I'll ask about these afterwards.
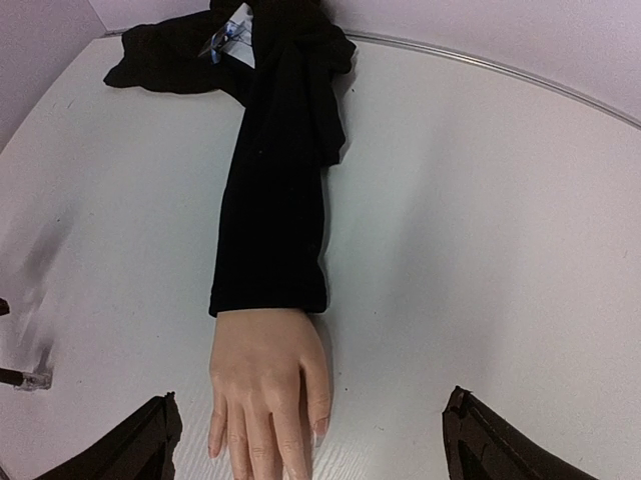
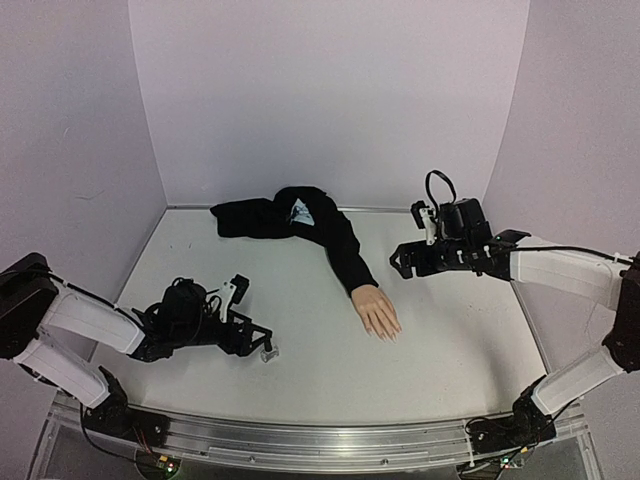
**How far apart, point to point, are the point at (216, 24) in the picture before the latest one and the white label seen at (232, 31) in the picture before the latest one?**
3.0 inches

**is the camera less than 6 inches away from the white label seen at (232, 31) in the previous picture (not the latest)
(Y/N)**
N

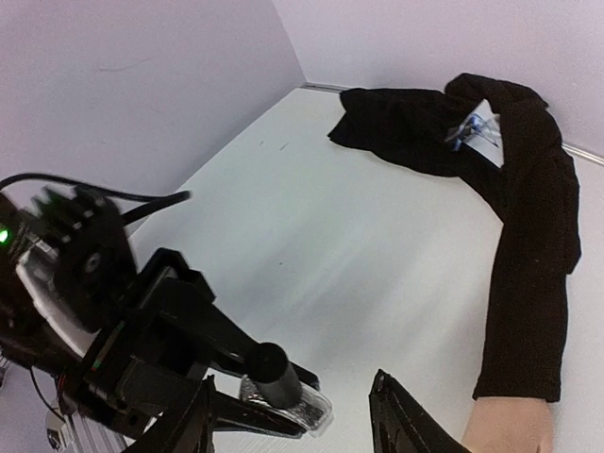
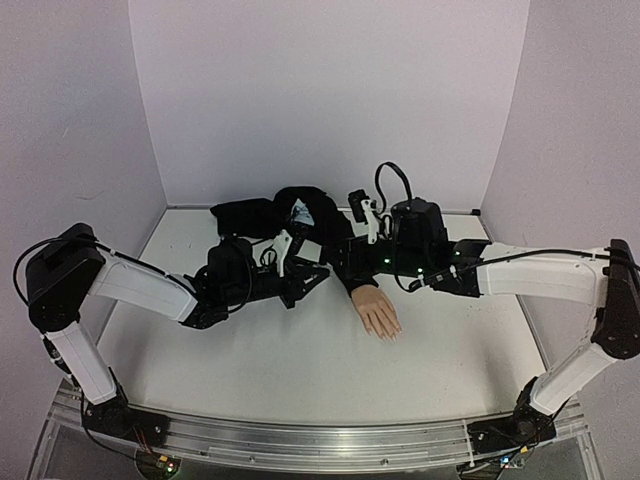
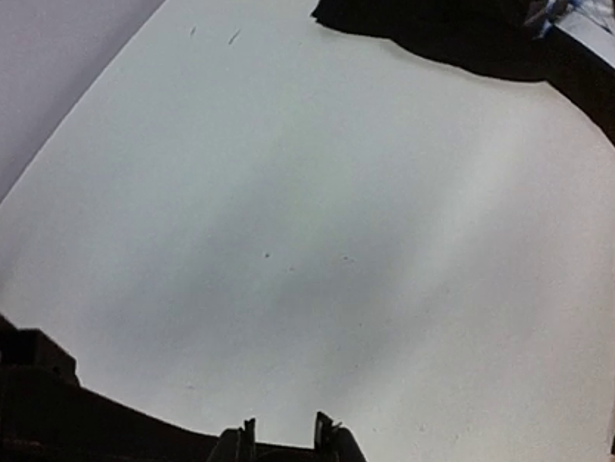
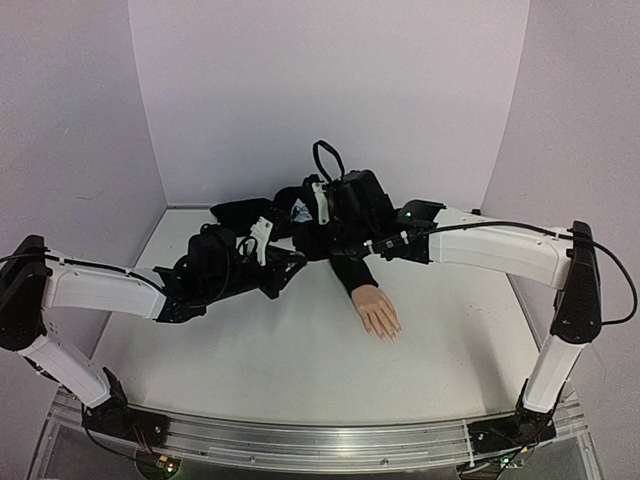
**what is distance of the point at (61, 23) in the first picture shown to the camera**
19.6 inches

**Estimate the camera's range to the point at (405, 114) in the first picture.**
13.4 inches

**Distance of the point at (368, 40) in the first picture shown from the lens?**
16.1 inches

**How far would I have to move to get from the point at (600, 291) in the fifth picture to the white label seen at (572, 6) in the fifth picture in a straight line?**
8.7 inches

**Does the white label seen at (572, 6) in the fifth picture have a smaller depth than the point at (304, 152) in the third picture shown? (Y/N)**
Y

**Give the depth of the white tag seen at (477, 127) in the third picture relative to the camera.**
14.7 inches

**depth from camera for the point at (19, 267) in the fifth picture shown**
18.6 inches

